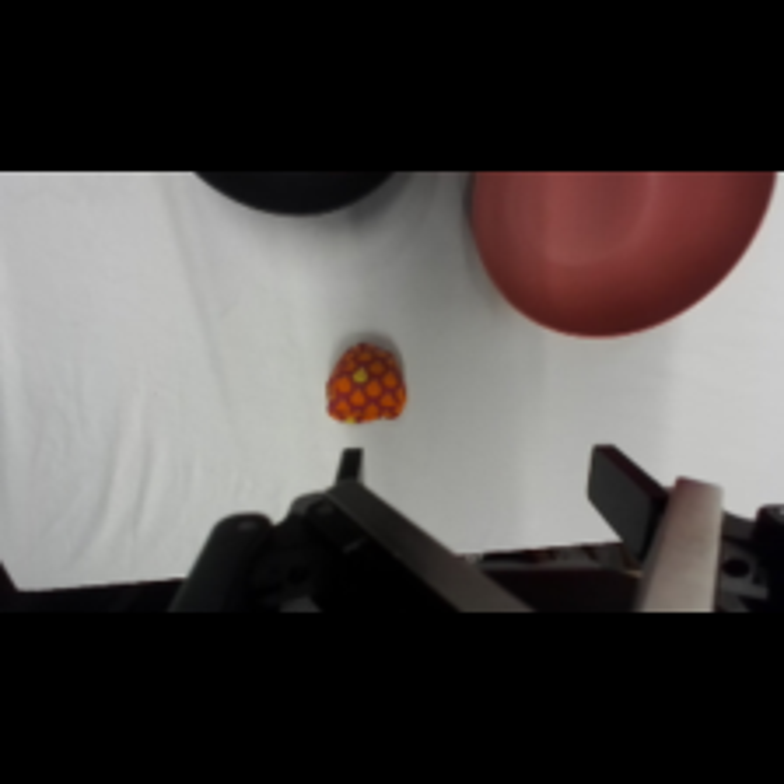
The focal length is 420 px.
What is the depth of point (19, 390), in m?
0.381
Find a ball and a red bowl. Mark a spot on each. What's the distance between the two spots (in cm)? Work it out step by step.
Ball: pixel (365, 383), depth ~ 31.3 cm
Red bowl: pixel (614, 246), depth ~ 31.4 cm
Gap across the image ~ 21.1 cm
Depth gap = 31.4 - 31.3 = 0.1 cm
Straight-line distance = sqrt(gap across the image**2 + depth gap**2) = sqrt(21.1**2 + 0.1**2) = 21.1 cm
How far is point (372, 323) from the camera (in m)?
0.347
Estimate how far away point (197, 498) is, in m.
0.417
